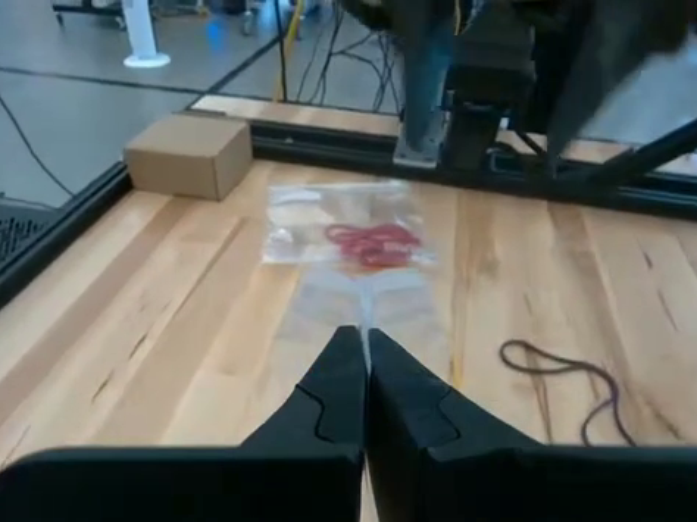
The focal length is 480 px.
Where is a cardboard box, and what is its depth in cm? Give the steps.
Pixel: (190, 155)
Edges: (127, 146), (251, 162)
Size in the image = √((251 - 127)² + (162 - 146)²) = 125 px
Real size ≈ 14.0 cm
Distance from the camera = focal length · real size / size in the image = 480 · 14.0 / 125 = 53.8 cm
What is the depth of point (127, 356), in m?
0.356
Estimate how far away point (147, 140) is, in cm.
52.5
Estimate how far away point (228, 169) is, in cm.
53.1
